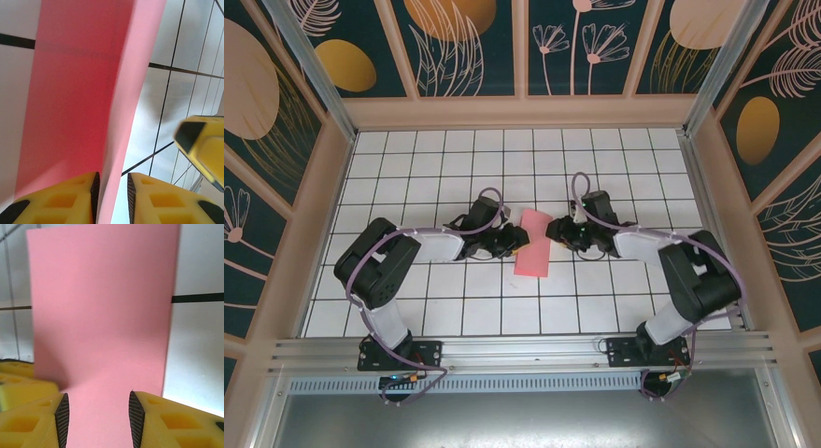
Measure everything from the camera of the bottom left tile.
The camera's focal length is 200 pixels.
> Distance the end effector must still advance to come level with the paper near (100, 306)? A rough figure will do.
5 cm forward.
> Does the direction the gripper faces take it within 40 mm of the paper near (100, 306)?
yes
